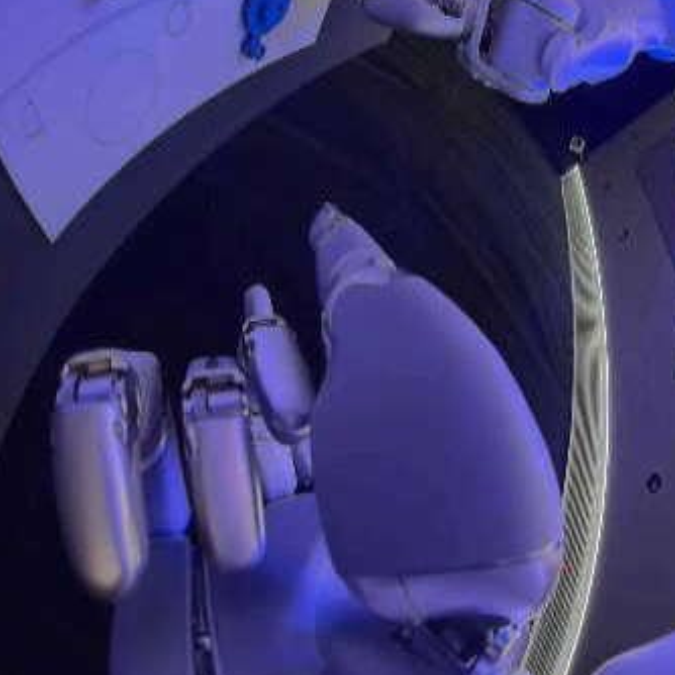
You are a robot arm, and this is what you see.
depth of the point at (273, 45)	25 cm
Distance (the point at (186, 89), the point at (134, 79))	7 cm
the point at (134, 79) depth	13 cm
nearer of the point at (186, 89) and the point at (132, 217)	The point at (186, 89)
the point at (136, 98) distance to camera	14 cm
